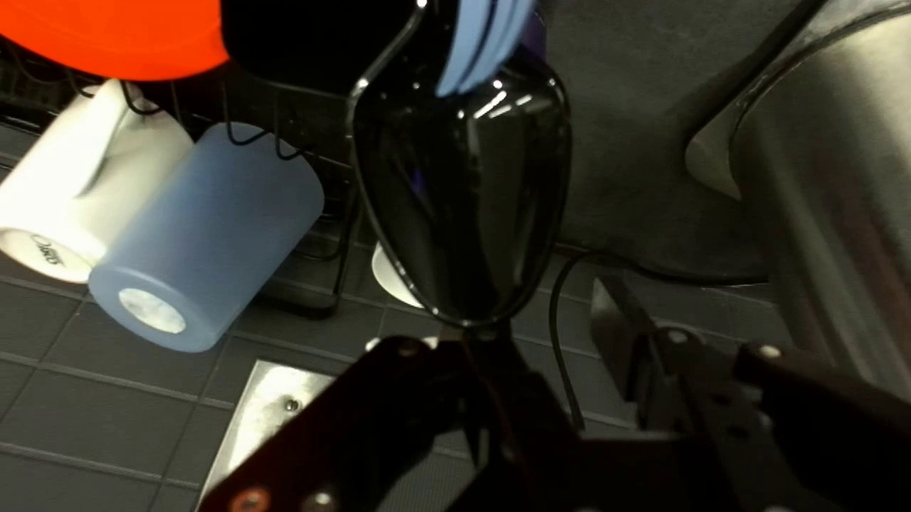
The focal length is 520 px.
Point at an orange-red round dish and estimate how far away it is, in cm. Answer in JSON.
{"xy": [121, 35], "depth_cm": 23.3}
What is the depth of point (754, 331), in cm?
44.7
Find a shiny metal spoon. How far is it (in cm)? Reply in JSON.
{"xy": [462, 198], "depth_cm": 12.1}
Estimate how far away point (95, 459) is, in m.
0.29
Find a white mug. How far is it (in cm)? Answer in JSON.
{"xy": [92, 203], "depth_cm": 27.7}
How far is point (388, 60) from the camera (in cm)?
13.1
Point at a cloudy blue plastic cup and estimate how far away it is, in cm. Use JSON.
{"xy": [213, 227], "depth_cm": 28.4}
